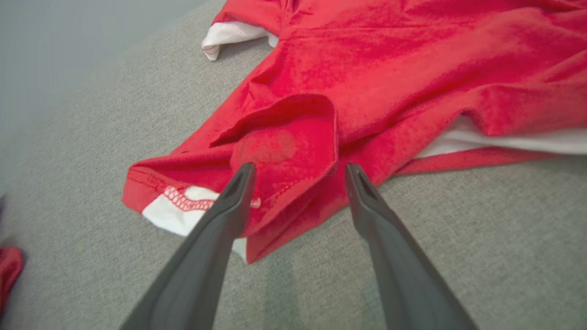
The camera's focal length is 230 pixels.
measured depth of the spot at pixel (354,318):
0.105 meters.
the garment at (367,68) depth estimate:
0.146 meters.
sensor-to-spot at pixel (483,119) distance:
0.101 meters.
